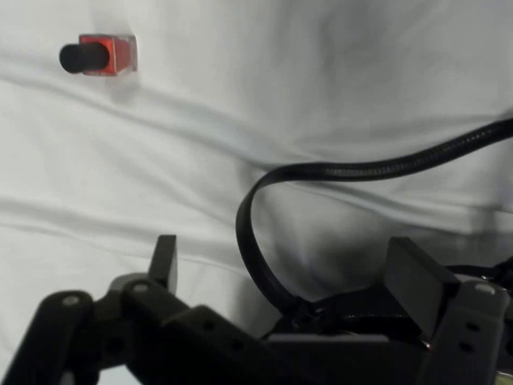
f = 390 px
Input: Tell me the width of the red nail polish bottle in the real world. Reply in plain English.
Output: Roughly 2.9 cm.
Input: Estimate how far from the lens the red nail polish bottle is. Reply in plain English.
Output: Depth: 26.1 cm.
